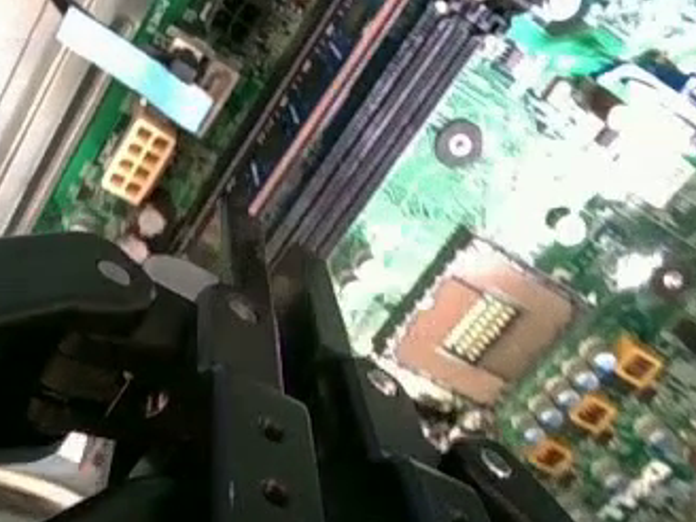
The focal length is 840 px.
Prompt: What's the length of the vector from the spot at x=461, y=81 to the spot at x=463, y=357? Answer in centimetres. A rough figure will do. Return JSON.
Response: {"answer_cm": 8}

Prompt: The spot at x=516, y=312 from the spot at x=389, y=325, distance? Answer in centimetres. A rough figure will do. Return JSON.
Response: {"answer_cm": 3}

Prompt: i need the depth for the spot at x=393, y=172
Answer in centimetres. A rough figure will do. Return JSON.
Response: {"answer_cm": 21}

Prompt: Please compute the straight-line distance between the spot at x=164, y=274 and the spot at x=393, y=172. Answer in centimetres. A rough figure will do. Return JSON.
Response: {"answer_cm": 10}

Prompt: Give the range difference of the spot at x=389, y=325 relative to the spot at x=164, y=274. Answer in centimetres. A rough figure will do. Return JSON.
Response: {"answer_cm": 10}

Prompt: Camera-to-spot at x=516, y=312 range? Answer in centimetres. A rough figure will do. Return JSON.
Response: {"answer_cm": 24}

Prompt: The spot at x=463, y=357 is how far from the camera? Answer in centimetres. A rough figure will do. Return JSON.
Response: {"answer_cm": 24}

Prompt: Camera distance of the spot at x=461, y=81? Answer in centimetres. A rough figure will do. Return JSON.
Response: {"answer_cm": 21}

